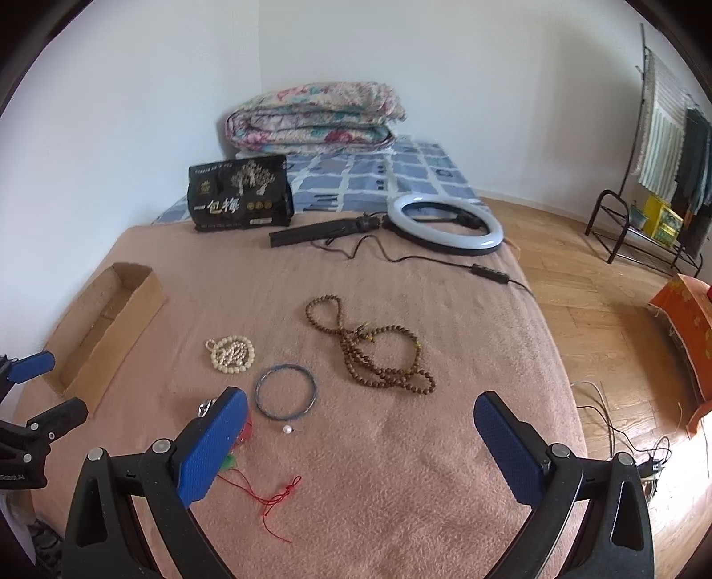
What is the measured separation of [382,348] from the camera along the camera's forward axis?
326 mm

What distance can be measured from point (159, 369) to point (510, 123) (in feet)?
6.05

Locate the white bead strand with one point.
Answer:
[231, 352]

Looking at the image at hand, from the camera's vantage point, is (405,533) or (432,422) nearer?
(405,533)

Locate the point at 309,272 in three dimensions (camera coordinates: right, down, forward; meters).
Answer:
(-0.077, -0.059, 0.429)

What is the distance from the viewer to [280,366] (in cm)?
30.6

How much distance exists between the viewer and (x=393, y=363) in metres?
0.31

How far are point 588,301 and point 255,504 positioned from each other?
1.28 m

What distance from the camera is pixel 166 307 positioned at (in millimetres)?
373

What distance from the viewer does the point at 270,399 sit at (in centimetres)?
27.6

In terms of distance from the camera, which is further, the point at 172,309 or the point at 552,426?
the point at 172,309

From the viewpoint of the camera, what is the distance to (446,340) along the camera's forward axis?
33.3cm

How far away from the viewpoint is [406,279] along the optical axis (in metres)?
0.42

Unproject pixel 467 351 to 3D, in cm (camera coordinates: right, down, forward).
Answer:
(13.7, 5.2, 32.0)

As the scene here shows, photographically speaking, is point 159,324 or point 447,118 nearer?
point 159,324

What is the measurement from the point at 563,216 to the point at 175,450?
2.16 meters

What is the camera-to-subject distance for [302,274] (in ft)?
1.40

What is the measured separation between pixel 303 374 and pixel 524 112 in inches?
69.78
